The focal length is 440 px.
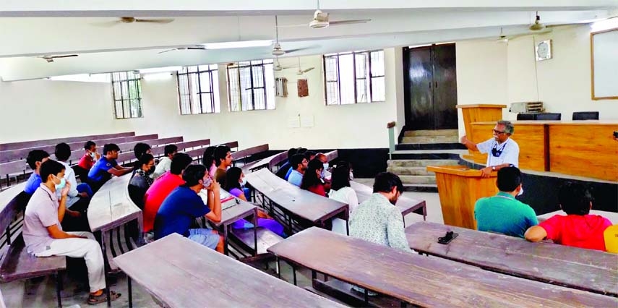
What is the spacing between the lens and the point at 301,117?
11.1m

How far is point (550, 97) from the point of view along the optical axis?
8117mm

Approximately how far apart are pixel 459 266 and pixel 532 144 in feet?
13.4

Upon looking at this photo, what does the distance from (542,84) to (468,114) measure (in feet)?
7.16

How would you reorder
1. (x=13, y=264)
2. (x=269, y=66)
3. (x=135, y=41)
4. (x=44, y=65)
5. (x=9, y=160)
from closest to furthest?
1. (x=13, y=264)
2. (x=135, y=41)
3. (x=9, y=160)
4. (x=44, y=65)
5. (x=269, y=66)

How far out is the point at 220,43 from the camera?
253 inches

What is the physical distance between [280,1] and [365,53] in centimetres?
542

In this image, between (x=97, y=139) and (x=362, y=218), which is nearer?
(x=362, y=218)

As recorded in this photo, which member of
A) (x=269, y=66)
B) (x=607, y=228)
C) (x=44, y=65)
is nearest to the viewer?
(x=607, y=228)

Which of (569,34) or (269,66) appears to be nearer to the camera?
(569,34)

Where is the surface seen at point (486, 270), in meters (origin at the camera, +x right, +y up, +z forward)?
(0.90, -0.59, 2.25)

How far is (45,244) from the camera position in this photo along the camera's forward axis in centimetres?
341

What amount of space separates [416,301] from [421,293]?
0.24 feet

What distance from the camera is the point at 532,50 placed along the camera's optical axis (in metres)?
8.49

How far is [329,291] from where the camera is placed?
2689 mm

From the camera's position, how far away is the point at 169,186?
417 centimetres

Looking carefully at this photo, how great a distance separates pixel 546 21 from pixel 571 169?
9.47 feet

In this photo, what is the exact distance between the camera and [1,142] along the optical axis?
1062 centimetres

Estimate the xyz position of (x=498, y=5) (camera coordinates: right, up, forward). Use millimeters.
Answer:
(2336, 1832, 5480)

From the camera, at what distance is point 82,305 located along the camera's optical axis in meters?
3.51

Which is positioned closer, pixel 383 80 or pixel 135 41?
pixel 135 41

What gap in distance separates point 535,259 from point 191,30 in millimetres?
5921

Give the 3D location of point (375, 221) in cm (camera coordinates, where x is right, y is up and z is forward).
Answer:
(41, -42, 277)
